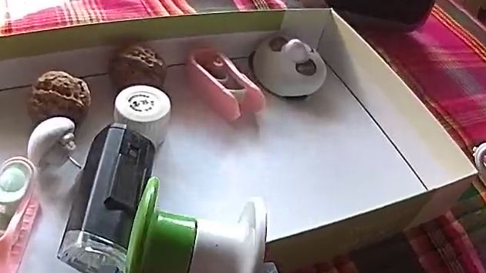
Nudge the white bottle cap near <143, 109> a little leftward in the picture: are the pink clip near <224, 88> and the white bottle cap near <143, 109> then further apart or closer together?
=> Further apart.
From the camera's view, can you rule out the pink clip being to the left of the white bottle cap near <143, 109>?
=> Yes.
